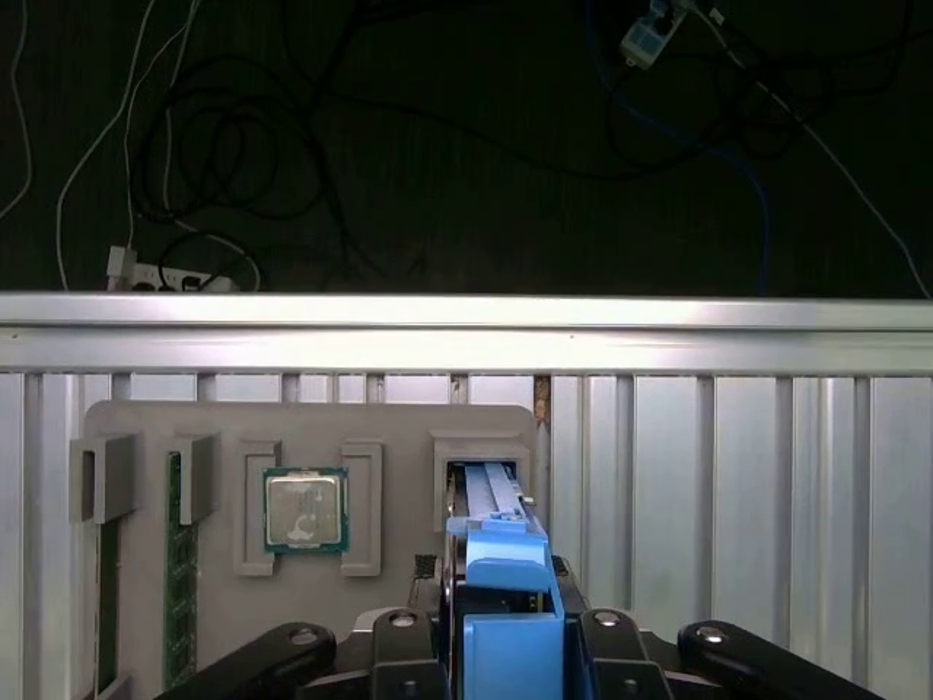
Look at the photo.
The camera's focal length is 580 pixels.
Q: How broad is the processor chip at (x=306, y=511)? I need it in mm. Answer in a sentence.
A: The breadth of the processor chip at (x=306, y=511) is about 37 mm.
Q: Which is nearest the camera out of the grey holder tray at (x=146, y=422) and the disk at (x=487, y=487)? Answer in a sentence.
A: Of the disk at (x=487, y=487) and the grey holder tray at (x=146, y=422), the one nearer the lens is the disk.
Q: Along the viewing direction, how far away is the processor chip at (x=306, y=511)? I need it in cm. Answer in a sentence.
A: Seen from the camera, the processor chip at (x=306, y=511) lies at a depth of 25.0 cm.
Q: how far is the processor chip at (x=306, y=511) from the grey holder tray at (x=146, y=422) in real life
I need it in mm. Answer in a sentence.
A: The distance from the grey holder tray at (x=146, y=422) to the processor chip at (x=306, y=511) is 85 mm.
